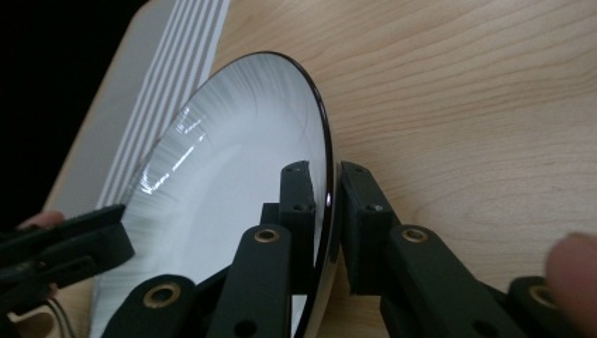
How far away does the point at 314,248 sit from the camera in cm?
8.5

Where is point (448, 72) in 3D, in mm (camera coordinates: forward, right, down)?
(158, 78, -50)

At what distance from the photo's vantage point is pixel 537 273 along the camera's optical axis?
4.20 inches

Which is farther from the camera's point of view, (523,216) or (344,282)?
(344,282)

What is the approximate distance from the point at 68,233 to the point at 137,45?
16.61 inches

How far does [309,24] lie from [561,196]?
0.204 m

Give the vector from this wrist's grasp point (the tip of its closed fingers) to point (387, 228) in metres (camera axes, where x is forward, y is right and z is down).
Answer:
(-0.037, 0.013, 0.008)

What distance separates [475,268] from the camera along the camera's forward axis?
4.64 inches

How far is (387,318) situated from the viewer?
2.71 inches

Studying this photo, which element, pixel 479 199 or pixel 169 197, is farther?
pixel 169 197

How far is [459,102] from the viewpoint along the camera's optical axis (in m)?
0.148

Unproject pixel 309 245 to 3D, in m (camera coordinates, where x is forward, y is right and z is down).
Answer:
(0.076, 0.003, 0.019)

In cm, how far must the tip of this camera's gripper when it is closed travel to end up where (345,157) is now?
6.5

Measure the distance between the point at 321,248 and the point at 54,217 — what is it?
24.5 centimetres

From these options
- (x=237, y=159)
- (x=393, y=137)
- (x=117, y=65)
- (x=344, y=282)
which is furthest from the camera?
(x=117, y=65)

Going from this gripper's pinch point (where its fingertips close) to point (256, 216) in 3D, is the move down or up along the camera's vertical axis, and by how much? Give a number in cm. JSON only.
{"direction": "down", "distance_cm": 2.0}

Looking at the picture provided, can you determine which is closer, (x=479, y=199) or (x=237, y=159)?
(x=479, y=199)

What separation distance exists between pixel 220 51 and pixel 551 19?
27.2 centimetres

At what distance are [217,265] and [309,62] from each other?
0.506ft

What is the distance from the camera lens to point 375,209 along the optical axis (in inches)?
3.03

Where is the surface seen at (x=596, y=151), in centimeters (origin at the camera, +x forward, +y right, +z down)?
(11.1, 10.9, -0.6)

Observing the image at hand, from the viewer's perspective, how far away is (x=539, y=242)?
0.360 feet

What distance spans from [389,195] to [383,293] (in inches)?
3.22

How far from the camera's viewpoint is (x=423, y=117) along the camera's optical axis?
6.12 inches

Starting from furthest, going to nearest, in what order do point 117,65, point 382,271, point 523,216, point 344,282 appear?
point 117,65 > point 344,282 > point 523,216 > point 382,271

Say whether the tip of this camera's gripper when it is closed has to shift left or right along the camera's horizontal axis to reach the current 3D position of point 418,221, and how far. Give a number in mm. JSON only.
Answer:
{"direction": "right", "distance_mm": 45}

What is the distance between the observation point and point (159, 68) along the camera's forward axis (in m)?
0.404
